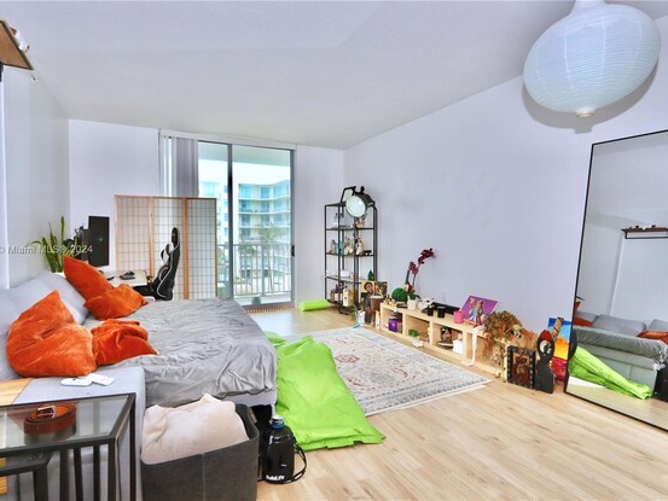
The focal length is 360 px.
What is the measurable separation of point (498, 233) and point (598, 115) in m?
1.23

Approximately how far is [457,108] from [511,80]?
0.67 meters

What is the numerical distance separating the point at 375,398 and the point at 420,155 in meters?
3.04

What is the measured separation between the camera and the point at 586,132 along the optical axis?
2.86m

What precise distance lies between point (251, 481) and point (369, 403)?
3.86 feet

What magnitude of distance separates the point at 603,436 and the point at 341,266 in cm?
401

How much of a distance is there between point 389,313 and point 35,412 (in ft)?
12.9

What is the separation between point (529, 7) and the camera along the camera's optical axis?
2263 millimetres

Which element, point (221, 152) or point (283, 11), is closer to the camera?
point (283, 11)

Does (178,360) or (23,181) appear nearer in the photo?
(178,360)

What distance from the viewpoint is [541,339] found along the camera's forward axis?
9.42ft

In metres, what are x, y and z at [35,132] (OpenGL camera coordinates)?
(-2.66, 1.05, -3.13)

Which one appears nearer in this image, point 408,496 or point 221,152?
point 408,496

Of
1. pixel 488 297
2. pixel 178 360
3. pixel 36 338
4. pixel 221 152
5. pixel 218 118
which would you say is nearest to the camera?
pixel 36 338

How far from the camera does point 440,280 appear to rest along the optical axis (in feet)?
13.9

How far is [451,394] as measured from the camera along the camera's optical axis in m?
2.76

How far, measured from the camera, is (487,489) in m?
1.73

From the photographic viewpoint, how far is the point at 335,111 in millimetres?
4197

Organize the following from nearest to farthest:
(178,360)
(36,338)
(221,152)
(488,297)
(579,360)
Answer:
(36,338)
(178,360)
(579,360)
(488,297)
(221,152)

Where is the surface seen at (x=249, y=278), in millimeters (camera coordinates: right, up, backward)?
(-1371, -449, -5763)

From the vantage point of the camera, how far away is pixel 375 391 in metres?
2.74

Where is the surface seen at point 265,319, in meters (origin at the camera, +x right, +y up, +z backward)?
(-0.99, -0.99, -5.13)

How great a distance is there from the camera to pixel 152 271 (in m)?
4.85
